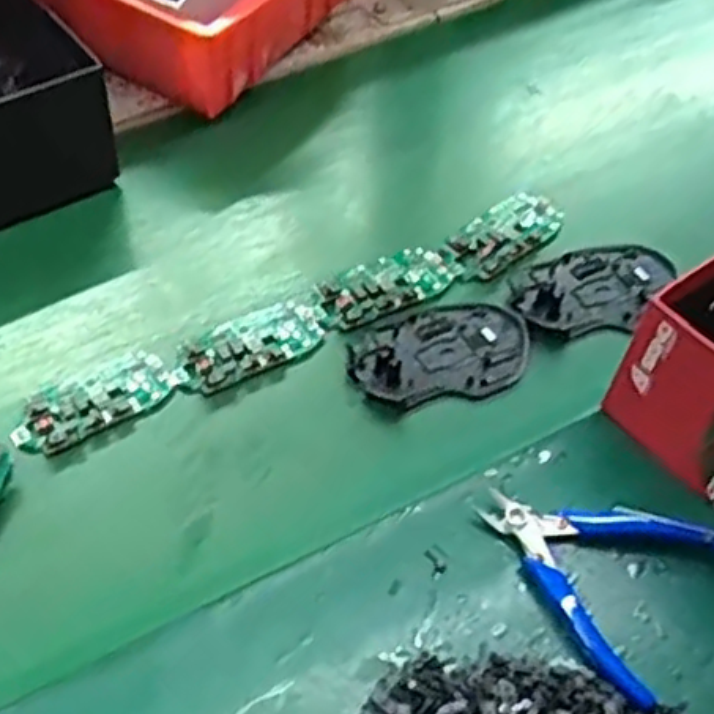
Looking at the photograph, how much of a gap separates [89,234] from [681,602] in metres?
0.524

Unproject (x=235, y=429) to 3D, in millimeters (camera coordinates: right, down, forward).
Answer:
(-72, 43, 551)

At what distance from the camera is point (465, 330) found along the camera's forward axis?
616mm

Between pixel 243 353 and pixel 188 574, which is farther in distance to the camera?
pixel 243 353

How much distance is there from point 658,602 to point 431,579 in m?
0.116

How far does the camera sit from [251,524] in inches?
19.65

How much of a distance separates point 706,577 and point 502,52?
49.7 centimetres

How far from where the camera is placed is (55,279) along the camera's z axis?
2.549 feet

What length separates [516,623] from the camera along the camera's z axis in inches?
18.70

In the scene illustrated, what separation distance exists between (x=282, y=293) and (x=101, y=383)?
0.135 m

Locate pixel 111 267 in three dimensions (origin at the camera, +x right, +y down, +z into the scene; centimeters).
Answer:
(-20.6, -7.5, 77.9)

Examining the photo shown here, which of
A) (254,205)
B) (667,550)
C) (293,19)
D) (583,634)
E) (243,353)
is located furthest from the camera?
(293,19)

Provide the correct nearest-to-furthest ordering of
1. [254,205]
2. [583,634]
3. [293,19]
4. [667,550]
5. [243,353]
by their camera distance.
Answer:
[583,634] → [667,550] → [243,353] → [254,205] → [293,19]

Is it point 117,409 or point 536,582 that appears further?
point 117,409

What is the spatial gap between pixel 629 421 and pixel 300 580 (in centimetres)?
21.3

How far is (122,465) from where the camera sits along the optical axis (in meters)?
0.526

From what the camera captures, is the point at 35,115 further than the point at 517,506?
Yes

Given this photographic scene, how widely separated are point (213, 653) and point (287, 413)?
15.9cm

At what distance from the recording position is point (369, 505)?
0.516 metres

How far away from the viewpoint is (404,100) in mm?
852

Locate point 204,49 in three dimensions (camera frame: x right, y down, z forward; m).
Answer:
(-0.110, -0.215, 0.682)

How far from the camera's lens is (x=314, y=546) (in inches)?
19.40

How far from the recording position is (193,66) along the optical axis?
27.54 inches
